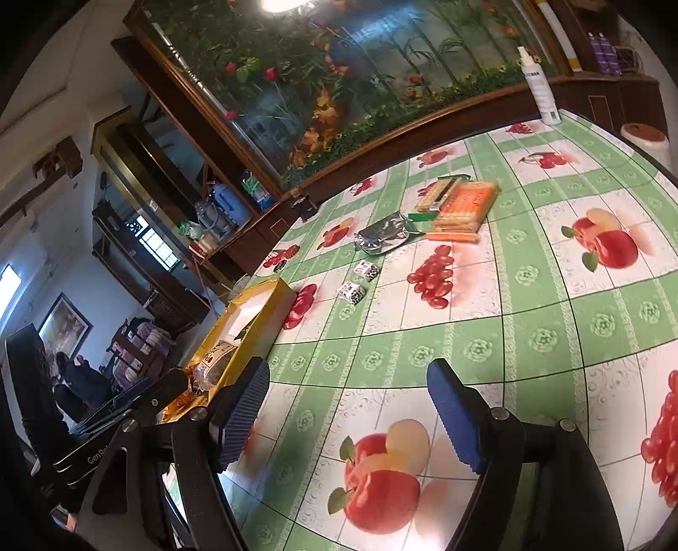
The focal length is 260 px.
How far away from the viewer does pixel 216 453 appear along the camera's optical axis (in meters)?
0.06

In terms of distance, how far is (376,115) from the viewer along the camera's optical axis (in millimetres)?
1085

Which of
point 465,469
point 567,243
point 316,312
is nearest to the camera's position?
point 465,469

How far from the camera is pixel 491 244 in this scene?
240 millimetres

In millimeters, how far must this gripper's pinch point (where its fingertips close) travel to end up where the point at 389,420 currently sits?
86

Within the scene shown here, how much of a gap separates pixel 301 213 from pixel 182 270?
406.8 centimetres

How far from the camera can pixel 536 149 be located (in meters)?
0.30

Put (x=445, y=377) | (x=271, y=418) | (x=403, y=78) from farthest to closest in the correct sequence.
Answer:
1. (x=403, y=78)
2. (x=271, y=418)
3. (x=445, y=377)

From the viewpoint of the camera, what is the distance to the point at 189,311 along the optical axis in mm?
3401

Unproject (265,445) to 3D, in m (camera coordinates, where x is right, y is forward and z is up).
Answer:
(-0.084, 0.230, -0.160)

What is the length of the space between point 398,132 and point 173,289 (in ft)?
11.96

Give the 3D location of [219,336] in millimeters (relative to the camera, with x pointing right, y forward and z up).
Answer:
(-248, 465, -88)

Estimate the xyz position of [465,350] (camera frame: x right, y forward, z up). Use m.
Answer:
(0.093, 0.183, -0.045)

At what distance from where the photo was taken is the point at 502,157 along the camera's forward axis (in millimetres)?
336

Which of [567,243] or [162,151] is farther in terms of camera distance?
[162,151]

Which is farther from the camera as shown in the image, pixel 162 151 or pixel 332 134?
pixel 162 151

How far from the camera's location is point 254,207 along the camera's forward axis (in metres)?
1.61

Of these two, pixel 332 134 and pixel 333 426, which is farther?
pixel 332 134

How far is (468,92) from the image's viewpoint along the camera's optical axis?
82.9 centimetres

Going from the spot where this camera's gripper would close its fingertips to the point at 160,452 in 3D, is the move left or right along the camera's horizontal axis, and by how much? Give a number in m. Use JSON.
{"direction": "left", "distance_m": 0.061}

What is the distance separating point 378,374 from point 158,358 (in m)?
3.50

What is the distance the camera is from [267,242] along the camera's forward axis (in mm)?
1607

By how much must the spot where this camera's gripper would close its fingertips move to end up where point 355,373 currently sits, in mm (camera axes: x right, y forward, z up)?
(8, 106, -39)

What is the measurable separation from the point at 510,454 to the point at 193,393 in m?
0.41

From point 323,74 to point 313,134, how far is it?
347 millimetres

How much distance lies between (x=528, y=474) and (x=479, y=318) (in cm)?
13.1

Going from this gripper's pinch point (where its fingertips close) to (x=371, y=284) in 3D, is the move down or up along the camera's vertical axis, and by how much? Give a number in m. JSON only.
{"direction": "up", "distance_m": 0.046}
